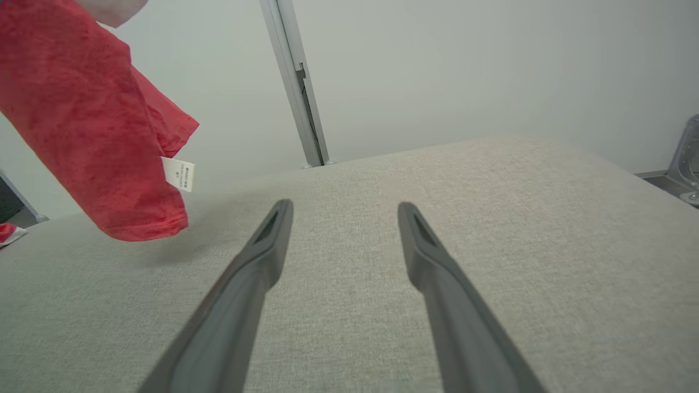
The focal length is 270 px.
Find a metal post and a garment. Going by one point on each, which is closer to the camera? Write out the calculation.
Metal post: at (295, 82), depth ≈ 64.8 cm
Garment: at (93, 125), depth ≈ 19.6 cm
Comparison: 19.6 < 64.8
Closer to the camera: garment
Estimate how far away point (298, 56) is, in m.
0.62
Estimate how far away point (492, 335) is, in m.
0.06
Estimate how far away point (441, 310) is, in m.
0.07
